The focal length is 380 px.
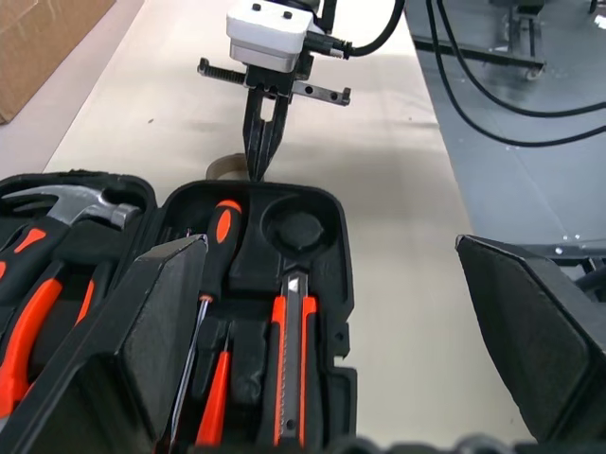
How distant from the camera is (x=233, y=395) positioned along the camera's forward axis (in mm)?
210

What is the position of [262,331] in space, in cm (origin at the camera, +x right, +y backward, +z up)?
(-2.5, -23.0, -6.3)

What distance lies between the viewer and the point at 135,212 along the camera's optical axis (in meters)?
0.28

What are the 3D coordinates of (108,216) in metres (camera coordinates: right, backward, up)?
(-0.147, -0.282, 0.009)

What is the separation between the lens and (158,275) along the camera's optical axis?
0.07 meters

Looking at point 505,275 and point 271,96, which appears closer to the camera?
point 505,275

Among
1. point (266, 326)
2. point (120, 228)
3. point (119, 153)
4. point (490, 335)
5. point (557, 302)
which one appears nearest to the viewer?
point (557, 302)

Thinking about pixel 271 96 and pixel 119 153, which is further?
pixel 119 153

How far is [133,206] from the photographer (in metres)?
0.28

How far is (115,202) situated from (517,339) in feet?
0.95

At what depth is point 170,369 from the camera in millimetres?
75

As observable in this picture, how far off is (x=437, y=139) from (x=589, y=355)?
346 millimetres

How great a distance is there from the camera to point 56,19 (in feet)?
1.44

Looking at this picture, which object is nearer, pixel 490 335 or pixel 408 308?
pixel 490 335

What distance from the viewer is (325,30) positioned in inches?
10.10

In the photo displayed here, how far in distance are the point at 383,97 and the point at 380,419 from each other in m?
0.32

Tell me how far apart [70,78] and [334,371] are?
1.436ft

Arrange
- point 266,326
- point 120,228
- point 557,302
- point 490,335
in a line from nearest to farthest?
point 557,302
point 490,335
point 266,326
point 120,228

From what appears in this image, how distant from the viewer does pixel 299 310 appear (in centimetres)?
24.1

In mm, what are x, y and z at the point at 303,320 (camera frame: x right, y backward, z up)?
(-1, -236, -58)

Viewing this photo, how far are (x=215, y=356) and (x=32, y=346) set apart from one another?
11.0 centimetres

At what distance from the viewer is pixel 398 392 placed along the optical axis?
9.05 inches

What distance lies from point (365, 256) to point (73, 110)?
0.34 m
